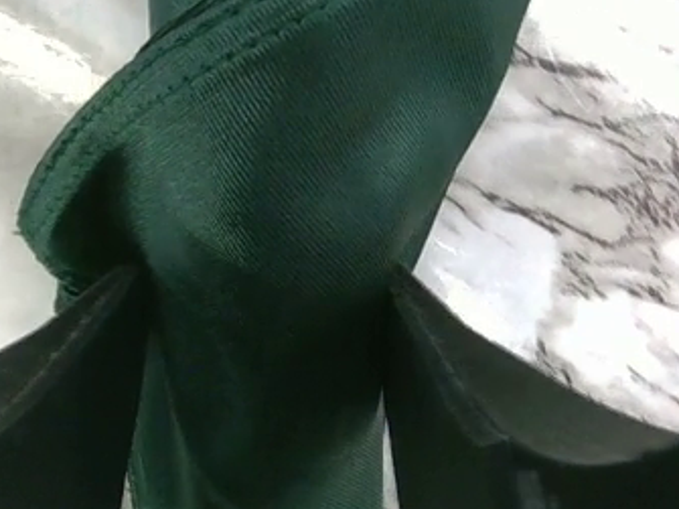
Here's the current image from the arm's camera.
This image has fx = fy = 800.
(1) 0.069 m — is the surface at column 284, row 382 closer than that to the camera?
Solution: No.
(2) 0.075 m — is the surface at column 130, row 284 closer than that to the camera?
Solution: No.
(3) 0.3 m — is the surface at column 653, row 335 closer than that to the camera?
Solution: Yes.
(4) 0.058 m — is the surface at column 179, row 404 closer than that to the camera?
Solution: No.
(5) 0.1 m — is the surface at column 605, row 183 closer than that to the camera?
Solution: No.
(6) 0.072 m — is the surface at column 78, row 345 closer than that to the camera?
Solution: No.
